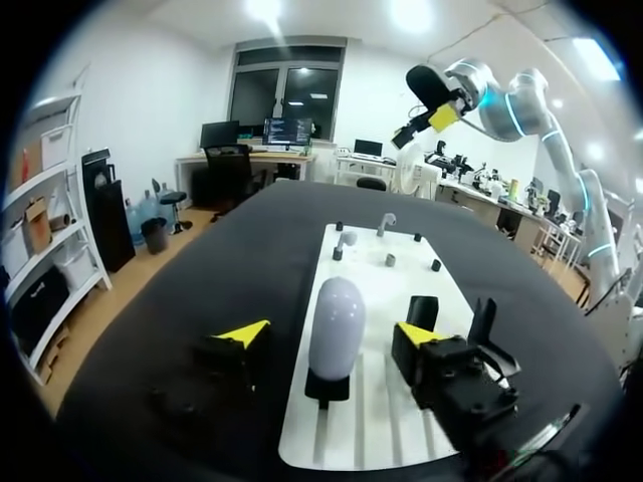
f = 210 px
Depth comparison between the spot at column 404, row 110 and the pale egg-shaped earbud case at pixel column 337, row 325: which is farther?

the spot at column 404, row 110

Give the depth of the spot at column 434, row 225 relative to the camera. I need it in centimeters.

40.6 centimeters

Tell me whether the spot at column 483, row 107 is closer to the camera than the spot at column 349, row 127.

yes

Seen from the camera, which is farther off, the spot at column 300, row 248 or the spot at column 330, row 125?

the spot at column 330, row 125

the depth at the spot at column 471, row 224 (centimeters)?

47.3 centimeters

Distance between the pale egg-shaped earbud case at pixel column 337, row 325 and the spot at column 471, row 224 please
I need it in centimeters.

54.6 centimeters

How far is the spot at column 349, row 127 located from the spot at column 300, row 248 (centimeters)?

264.1 centimeters

